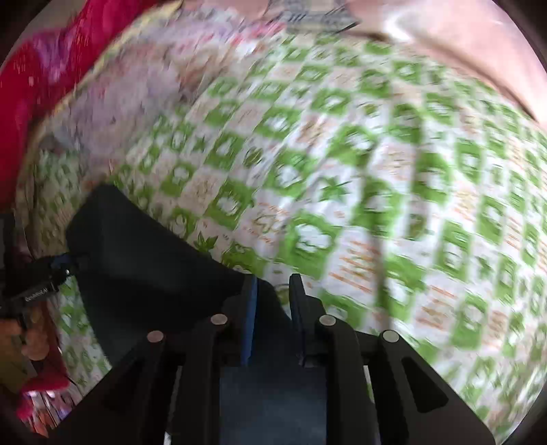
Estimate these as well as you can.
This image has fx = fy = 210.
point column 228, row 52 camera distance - 24.3 cm
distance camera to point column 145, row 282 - 12.5 cm
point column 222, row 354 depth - 6.3 cm
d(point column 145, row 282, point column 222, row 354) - 9.5 cm
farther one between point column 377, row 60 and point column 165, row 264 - Point column 377, row 60
